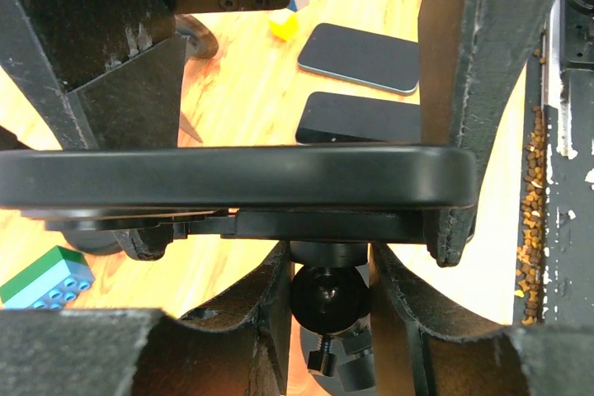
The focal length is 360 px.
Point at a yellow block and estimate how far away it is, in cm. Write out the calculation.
Pixel: (284, 25)
Endpoints: (270, 28), (297, 20)
Apparent size = √((297 - 270)² + (28 - 20)²) = 28 px
Physical size ≈ 3.5 cm
Distance = focal length · physical size / apparent size = 360 · 3.5 / 28 = 45.0 cm
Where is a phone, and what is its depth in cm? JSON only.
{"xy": [371, 59], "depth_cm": 40.6}
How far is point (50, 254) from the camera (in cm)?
33.7
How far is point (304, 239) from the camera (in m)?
0.110
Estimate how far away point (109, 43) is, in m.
0.082
